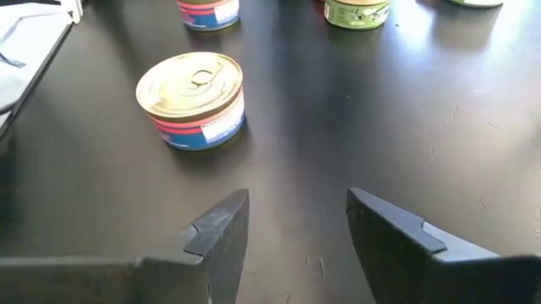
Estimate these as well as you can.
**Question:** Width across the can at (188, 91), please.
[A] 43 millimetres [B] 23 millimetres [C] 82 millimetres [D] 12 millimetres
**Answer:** C

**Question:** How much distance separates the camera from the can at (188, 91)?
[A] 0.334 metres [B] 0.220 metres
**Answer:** B

